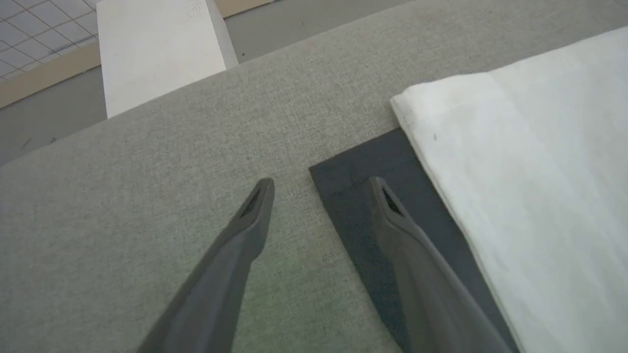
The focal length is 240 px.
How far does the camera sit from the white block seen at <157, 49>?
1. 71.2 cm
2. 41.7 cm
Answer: 2.
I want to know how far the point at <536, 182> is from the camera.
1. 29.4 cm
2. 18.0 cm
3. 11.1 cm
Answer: 3.
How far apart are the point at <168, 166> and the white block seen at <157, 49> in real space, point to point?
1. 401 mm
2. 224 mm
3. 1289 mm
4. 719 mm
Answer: 1.
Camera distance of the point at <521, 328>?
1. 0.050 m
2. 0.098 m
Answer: 2.
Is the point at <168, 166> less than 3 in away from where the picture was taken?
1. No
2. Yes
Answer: 1.
